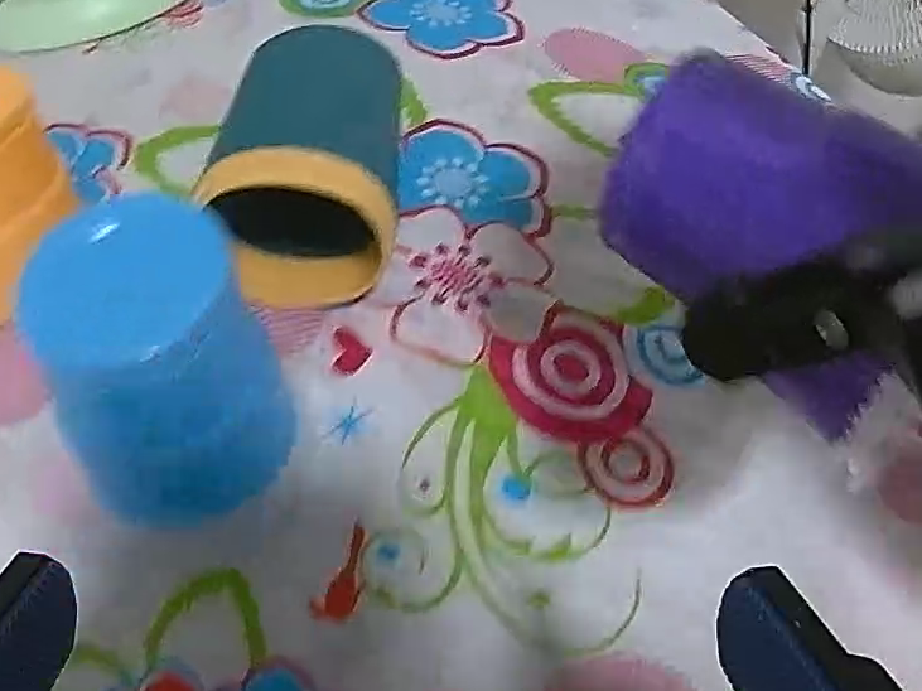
For the purple cup near column 747, row 203 to be deleted by the crop, which half of the frame should be trimmed off, left or right? -> Right
From the camera's view, which way should the blue cup near column 157, row 367 be slid if it is meant to get closer to the purple cup near column 747, row 203 sideways: right or left? -> Right
